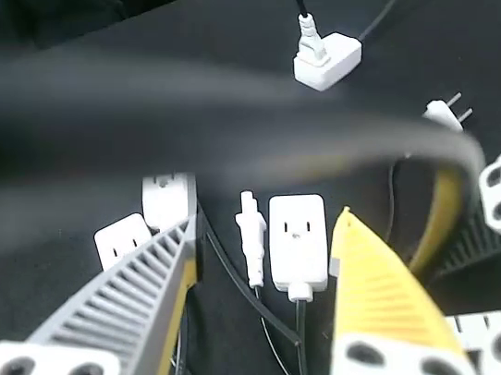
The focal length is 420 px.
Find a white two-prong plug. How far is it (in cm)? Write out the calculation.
Position in the image: (251, 233)
Endpoints: (244, 191), (263, 280)
Apparent span = √((263 - 244)² + (280 - 191)²) = 91 px
Actual span ≈ 5.0 cm
Distance from the camera = focal length · actual span / apparent span = 420 · 5.0 / 91 = 23.1 cm
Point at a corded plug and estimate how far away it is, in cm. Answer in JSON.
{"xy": [306, 30], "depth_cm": 28.6}
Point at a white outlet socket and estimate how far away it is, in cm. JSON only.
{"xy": [298, 238], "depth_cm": 22.1}
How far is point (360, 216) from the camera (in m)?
0.24
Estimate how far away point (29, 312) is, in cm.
24.4
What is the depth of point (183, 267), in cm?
11.0
